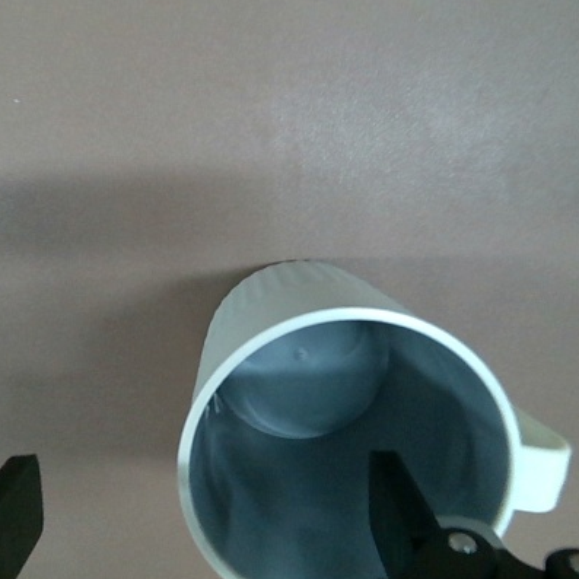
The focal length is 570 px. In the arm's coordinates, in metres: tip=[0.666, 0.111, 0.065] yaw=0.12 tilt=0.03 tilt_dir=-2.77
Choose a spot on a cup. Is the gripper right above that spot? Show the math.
Cup: at (283, 308)
Where the gripper would land: (205, 464)
Offset right in the picture ≈ 0.022 m
Offset up in the picture ≈ 0.050 m
Picture right, in the arm's axes = (cos(yaw), sin(yaw)) = (cos(0.12), sin(0.12)) = (0.993, 0.120)
Picture up, in the arm's axes = (-sin(yaw), cos(yaw)) = (-0.120, 0.993)
Move = offset right × picture right + offset up × picture up = 0.022 × (0.993, 0.120) + 0.050 × (-0.120, 0.993) = (0.016, 0.052) m
Goal = tip + move = (0.666, 0.111) + (0.016, 0.052) = (0.682, 0.163) m
Distance to move = √(0.016² + 0.052²) = 0.054 m
Lined up (within 0.02 m)? 0.054 ≥ 0.02, so no
